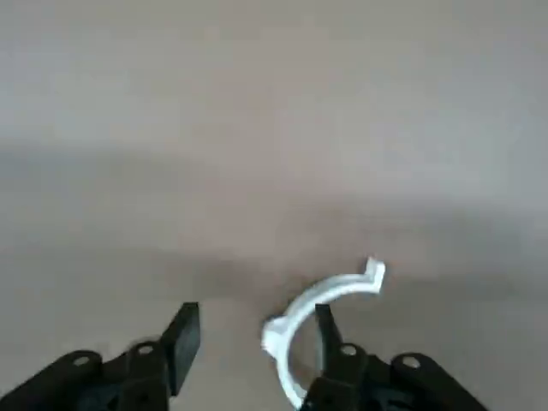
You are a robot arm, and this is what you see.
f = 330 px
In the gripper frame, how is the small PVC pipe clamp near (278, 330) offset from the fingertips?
right: 0.9 cm, down: 5.2 cm and forward: 9.0 cm

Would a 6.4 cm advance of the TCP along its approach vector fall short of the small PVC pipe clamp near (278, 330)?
yes

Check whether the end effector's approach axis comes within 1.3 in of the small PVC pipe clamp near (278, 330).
no

